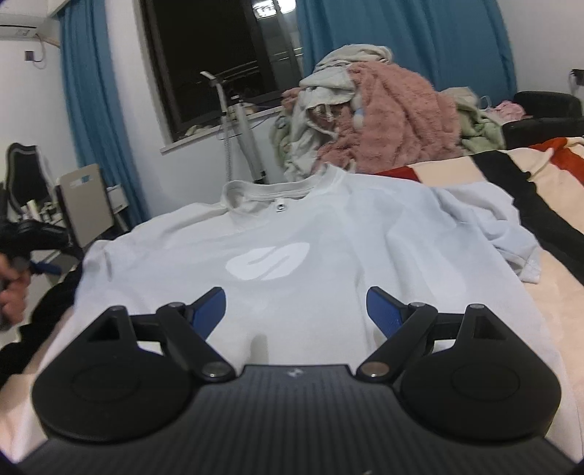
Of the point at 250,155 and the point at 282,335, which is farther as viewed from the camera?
the point at 250,155

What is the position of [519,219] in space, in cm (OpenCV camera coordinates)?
(29.5, -1.1, 27.0)

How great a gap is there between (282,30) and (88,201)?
4.917 feet

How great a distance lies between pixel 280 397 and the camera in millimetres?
48

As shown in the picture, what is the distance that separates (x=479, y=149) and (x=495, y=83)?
87.5cm

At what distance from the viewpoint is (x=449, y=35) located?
1137 millimetres

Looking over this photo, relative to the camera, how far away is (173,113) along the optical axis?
1.595 metres

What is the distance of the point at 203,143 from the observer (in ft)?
5.215

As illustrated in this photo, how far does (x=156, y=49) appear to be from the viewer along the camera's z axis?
1.394 m

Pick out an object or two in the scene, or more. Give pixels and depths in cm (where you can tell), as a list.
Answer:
- striped blanket (547, 205)
- white t-shirt (313, 234): 33.4 cm

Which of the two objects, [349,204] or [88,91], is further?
[88,91]

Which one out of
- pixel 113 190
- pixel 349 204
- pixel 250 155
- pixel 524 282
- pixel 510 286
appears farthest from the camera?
pixel 113 190

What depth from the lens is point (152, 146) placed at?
1610 mm

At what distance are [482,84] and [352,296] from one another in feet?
5.891

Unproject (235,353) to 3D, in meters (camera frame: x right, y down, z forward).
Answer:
(-0.048, 0.098, 0.193)

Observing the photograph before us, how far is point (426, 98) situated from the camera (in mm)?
886

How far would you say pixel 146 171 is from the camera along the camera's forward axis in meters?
1.670

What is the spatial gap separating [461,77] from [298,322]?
1751 millimetres
